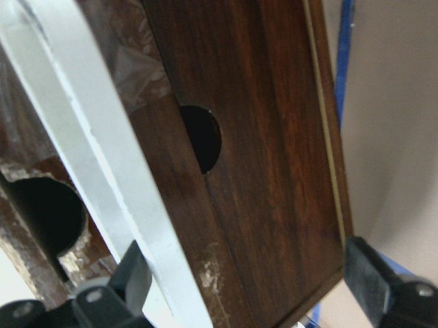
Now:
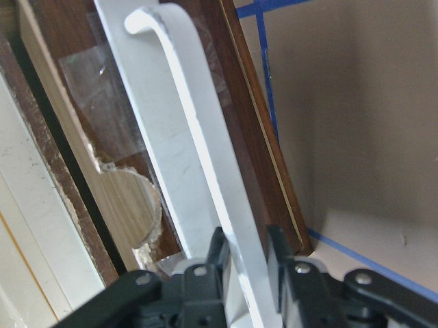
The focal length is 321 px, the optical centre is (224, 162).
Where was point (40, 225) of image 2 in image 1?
out of view
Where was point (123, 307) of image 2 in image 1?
on the gripper
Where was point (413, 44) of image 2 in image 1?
out of view
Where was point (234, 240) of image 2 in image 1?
moved
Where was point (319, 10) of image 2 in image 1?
out of view
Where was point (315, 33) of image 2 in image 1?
out of view
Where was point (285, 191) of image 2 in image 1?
[338, 193]
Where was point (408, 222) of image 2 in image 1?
out of view
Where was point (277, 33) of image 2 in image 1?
out of view
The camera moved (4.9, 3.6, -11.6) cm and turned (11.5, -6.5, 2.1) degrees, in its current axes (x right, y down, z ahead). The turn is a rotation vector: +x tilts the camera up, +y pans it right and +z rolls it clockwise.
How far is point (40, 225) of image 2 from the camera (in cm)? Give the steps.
Match in image 1: out of view, so can't triangulate
Estimated depth ≈ 23.7 cm
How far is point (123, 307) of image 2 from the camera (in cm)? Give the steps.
Match in image 1: it moves with the camera, so can't triangulate
Estimated depth ≈ 9.2 cm
